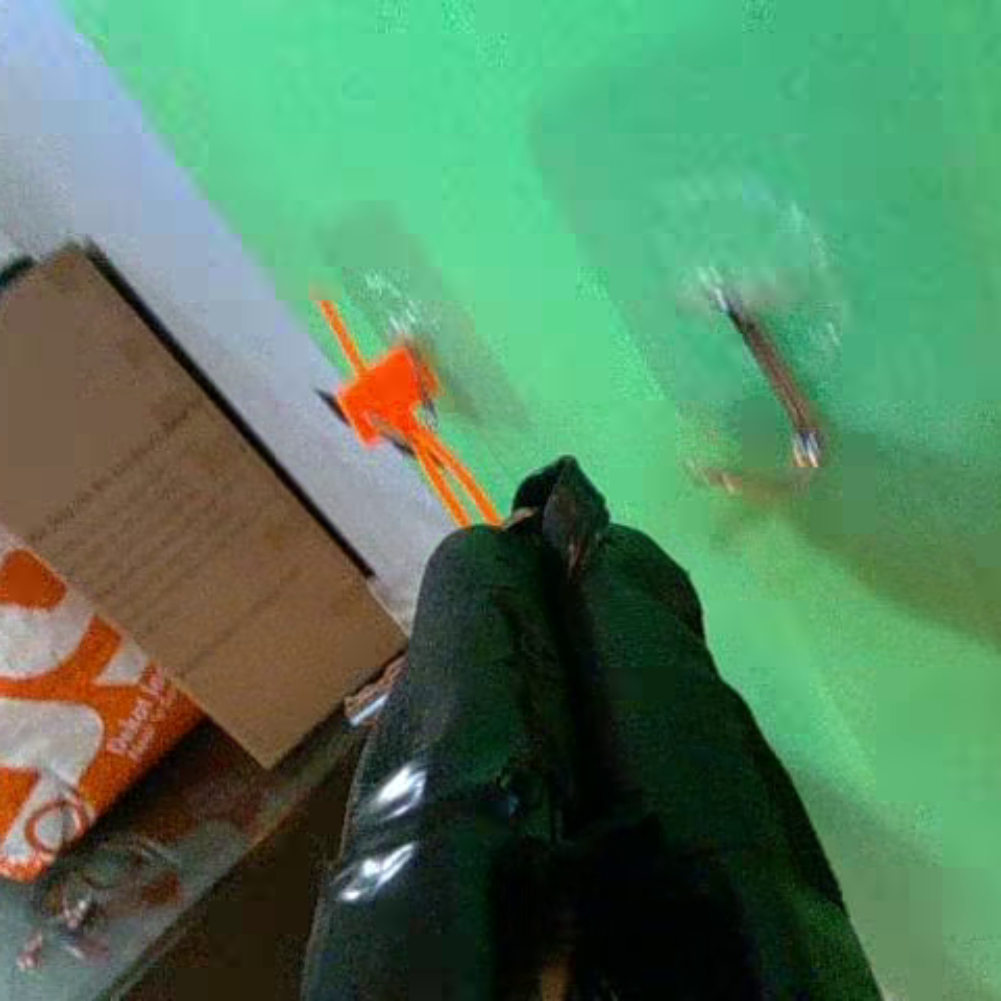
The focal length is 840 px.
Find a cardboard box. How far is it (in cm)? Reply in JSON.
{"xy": [46, 397], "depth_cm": 55.0}
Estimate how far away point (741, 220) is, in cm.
9.1
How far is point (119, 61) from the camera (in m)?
0.23
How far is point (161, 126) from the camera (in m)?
0.24
